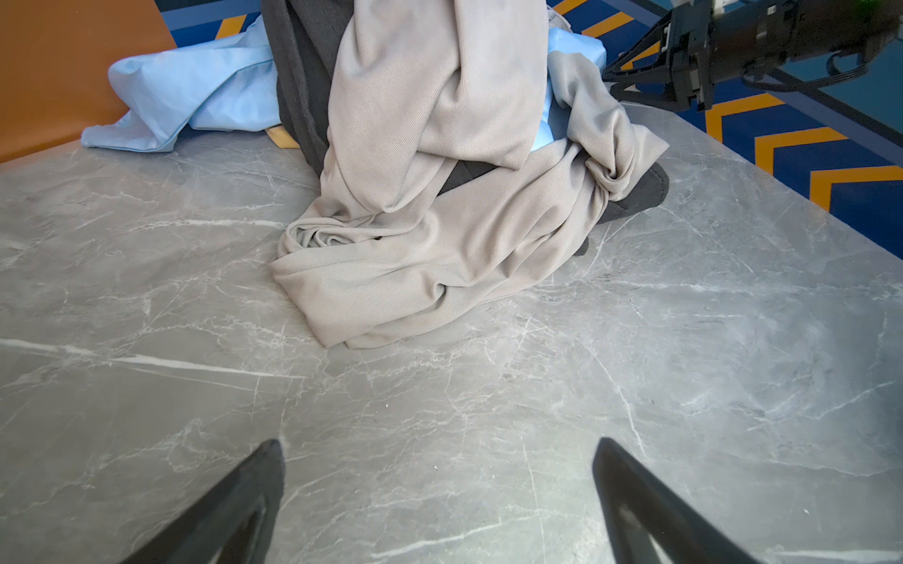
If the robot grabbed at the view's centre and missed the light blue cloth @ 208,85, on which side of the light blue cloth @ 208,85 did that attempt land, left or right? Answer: right
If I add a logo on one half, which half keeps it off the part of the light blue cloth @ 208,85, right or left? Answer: right
